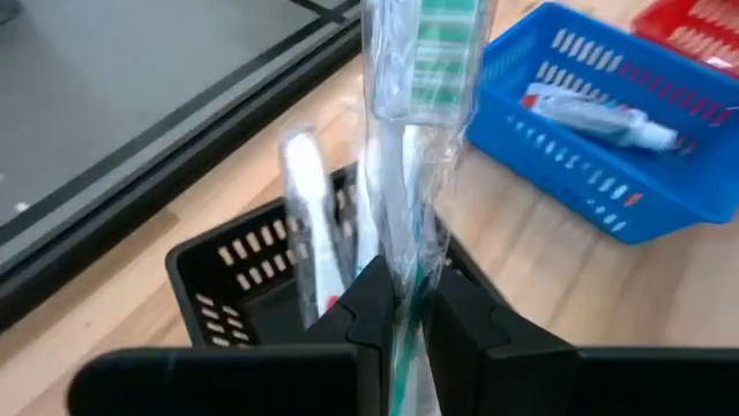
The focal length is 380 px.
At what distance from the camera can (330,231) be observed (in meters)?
0.154

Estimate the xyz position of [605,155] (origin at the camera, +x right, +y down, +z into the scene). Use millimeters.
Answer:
(120, -29, 191)

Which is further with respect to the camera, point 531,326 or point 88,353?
point 88,353

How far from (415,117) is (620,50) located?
24.4cm

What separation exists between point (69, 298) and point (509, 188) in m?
0.266

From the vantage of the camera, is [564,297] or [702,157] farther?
[702,157]

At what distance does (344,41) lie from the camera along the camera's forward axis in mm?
299

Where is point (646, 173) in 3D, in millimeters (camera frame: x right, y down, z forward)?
(185, -26, 251)

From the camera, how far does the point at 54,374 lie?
18.1 centimetres

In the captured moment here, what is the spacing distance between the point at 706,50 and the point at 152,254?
44.8 cm

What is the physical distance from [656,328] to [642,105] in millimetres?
152

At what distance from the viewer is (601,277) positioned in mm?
213

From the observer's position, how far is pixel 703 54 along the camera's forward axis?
0.313 meters

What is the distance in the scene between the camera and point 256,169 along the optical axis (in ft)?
0.820

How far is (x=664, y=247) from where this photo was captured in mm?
224

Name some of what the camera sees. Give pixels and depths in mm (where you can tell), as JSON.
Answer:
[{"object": "wrapped toothbrush", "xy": [418, 71]}, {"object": "black basket", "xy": [225, 273], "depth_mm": 177}]

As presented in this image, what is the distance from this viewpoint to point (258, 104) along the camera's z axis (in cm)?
25.7
